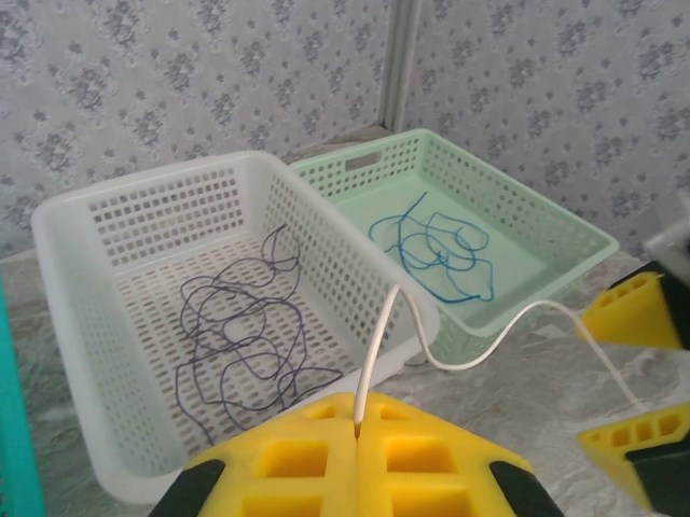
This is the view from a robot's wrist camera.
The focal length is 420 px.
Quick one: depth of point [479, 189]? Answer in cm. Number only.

61.5

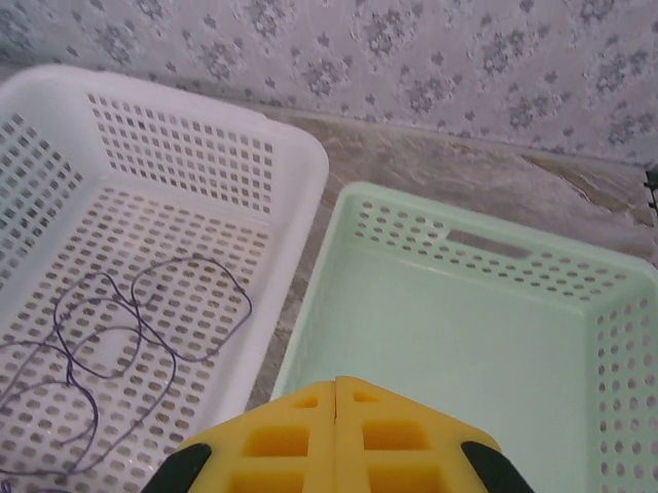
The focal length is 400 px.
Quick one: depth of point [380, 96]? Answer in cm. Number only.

45.0

